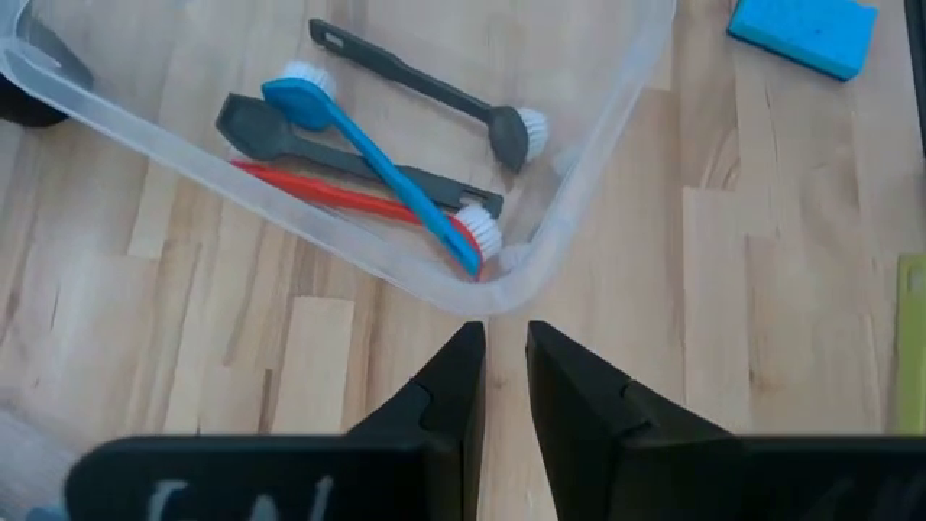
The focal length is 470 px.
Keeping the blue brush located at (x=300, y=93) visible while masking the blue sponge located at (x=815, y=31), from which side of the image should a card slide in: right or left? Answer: right
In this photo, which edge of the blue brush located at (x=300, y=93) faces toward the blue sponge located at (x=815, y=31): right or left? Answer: right
